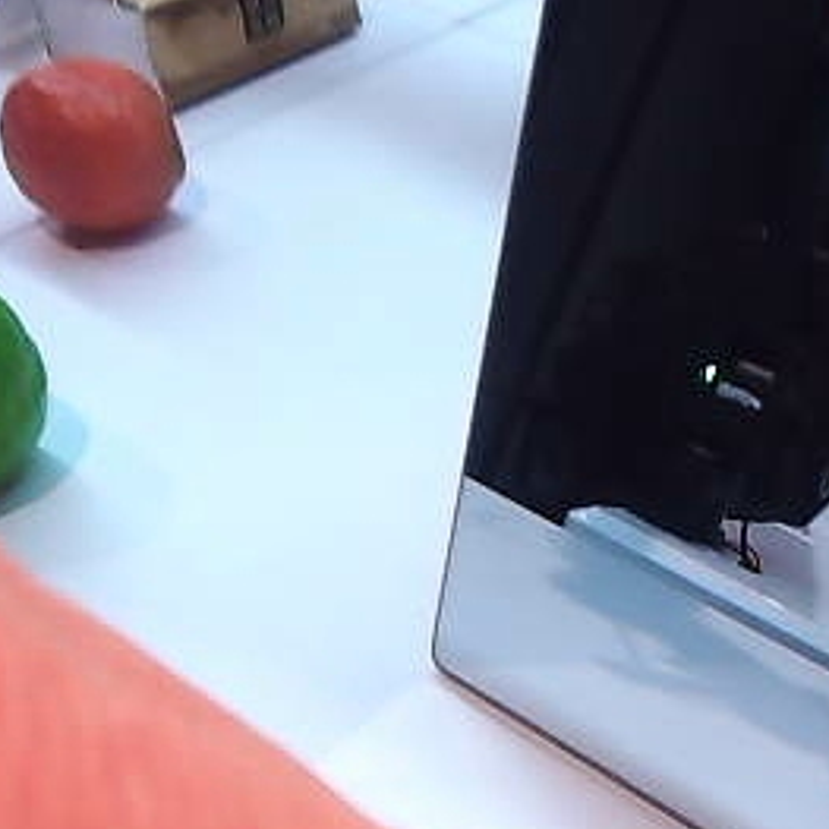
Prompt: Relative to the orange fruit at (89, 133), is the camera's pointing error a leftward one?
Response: no

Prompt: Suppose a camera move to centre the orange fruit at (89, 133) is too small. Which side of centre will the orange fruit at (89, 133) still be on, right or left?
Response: left

